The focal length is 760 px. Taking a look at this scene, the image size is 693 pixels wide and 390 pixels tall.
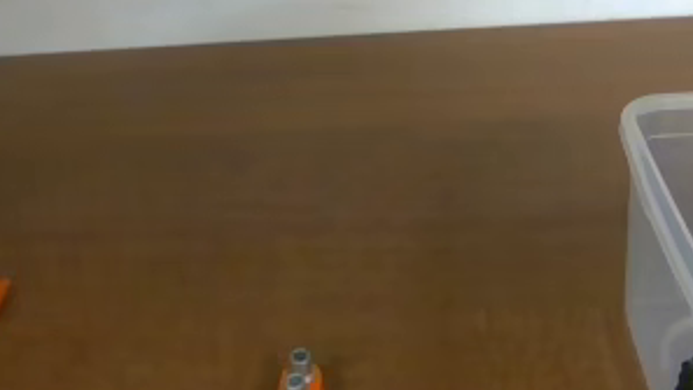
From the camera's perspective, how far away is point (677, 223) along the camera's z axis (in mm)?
231

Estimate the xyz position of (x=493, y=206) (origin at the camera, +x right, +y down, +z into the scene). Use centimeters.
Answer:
(7.9, 0.6, 41.5)

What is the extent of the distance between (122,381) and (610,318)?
21.3 cm

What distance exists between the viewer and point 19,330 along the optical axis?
358 millimetres

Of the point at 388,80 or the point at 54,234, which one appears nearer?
the point at 54,234

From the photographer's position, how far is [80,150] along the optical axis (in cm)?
49.9

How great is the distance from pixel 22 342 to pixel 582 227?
28.0 cm

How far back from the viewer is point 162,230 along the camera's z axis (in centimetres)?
41.9

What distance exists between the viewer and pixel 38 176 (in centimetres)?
47.7

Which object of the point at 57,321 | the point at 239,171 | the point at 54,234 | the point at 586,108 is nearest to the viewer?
the point at 57,321

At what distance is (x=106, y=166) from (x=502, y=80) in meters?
0.280

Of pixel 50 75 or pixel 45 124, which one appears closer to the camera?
pixel 45 124

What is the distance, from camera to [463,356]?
0.328 metres

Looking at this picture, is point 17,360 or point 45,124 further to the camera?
point 45,124

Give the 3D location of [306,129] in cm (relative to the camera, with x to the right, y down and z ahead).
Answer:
(-2.7, -4.4, 50.2)

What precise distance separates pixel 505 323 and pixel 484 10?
1.135 ft

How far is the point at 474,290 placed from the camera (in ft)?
1.184

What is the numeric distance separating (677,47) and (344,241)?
325 millimetres

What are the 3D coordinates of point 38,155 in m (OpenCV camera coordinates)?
(-0.206, -0.027, 0.497)

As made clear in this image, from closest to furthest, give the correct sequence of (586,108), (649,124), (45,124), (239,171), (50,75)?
(649,124), (239,171), (586,108), (45,124), (50,75)

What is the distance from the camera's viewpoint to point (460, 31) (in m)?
0.621

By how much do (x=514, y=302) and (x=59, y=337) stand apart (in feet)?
0.691

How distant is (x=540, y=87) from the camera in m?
0.526
